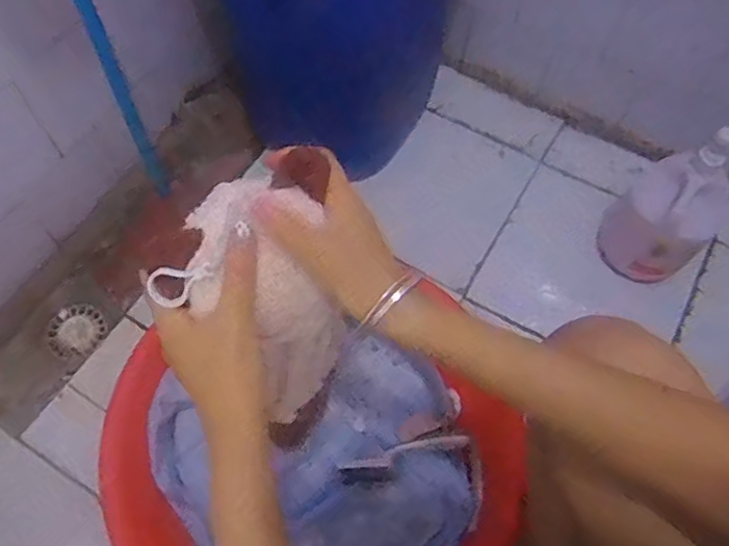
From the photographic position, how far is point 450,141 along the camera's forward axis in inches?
42.44

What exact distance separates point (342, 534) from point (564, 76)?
2.835 ft

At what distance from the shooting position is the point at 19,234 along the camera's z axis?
0.890m

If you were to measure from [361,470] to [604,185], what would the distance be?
673mm

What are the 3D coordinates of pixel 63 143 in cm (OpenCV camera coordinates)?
(-45.0, -19.5, 88.4)

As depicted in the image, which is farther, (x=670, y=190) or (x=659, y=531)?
(x=670, y=190)

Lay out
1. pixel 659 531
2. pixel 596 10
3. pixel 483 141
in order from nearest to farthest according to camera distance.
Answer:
pixel 659 531 < pixel 596 10 < pixel 483 141

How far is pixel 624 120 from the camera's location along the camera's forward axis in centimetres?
112.9

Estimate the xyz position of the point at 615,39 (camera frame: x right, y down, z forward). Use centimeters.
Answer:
(40.3, -37.7, 99.8)

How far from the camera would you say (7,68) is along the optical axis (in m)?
0.751

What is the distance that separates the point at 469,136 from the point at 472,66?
17.0 cm

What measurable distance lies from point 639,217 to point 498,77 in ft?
1.356

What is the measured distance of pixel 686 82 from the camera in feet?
3.300

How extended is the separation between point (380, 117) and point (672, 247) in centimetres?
51.0

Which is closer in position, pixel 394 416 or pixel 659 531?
pixel 659 531

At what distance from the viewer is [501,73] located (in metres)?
1.163

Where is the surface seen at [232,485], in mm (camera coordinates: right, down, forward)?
(-73, 117, 328)

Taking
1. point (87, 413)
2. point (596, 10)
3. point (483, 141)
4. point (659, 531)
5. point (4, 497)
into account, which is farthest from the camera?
point (483, 141)

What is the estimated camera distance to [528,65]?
1.124 metres

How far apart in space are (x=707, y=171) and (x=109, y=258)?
37.43 inches

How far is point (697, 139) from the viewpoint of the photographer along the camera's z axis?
1.082m

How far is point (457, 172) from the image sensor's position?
107.0cm

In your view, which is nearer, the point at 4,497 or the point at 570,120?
the point at 4,497
